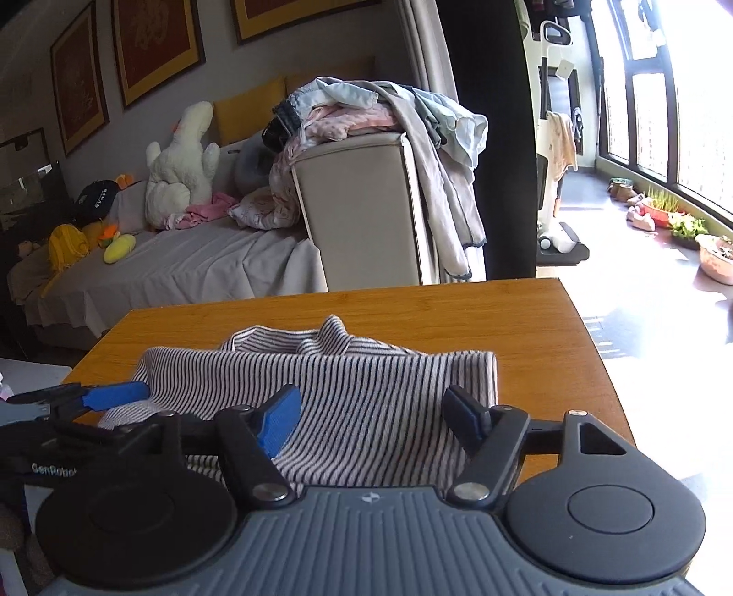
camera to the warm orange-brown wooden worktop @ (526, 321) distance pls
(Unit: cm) 26.1
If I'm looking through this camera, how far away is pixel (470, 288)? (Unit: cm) 31.7
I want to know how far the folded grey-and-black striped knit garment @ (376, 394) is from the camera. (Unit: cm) 16.4
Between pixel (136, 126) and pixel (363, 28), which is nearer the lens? pixel (363, 28)
